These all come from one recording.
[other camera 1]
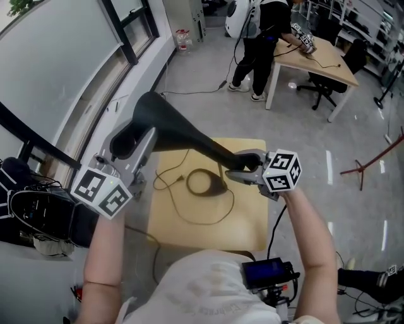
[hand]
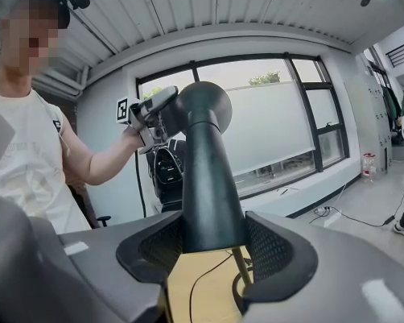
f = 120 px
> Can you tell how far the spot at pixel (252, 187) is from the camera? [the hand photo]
about 1.75 meters
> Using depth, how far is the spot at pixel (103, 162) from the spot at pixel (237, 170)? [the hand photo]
about 1.62 meters
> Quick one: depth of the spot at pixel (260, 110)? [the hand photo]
about 1.61 meters
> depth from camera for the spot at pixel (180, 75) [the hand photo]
about 1.65 meters
